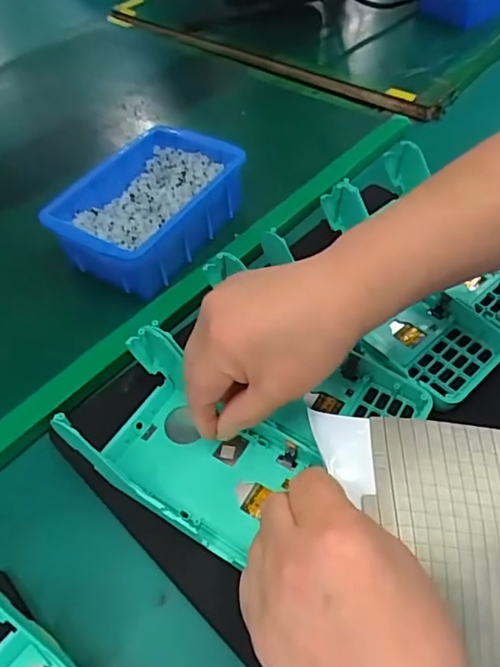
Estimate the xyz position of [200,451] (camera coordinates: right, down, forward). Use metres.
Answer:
(-0.031, 0.073, 0.327)

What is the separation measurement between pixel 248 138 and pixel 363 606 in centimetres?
51.6

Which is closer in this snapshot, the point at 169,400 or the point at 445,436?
the point at 445,436

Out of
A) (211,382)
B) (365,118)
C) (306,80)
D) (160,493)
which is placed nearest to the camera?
(211,382)

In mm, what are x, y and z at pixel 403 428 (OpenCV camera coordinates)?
(91, 56, 311)

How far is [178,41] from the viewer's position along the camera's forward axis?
69.3 cm

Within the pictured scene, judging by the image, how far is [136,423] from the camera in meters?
0.338

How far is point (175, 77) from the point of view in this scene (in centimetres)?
66.7

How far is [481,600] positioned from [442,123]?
468 millimetres

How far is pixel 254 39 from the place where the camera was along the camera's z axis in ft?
2.249

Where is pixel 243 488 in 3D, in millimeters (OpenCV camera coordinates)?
(-4, 91, 310)

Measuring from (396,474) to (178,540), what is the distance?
0.413 ft

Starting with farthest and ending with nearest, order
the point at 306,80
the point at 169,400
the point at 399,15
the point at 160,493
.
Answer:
1. the point at 399,15
2. the point at 306,80
3. the point at 169,400
4. the point at 160,493

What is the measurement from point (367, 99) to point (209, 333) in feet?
1.422

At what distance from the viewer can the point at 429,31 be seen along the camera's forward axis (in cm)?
65.9

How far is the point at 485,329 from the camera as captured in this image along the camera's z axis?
0.367 meters

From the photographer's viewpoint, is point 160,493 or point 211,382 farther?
point 160,493

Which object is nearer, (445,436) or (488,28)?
(445,436)

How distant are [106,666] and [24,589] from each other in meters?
0.063

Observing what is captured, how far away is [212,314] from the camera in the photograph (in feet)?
0.901

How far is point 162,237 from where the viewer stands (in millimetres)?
377

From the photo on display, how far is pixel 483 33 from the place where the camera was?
2.072 feet

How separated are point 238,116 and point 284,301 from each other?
0.396 meters
